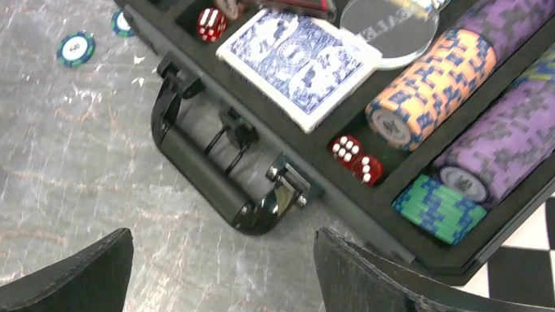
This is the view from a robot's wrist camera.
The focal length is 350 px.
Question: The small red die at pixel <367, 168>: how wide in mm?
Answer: 16 millimeters

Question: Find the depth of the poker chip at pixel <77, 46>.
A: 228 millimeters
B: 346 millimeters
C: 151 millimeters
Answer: B

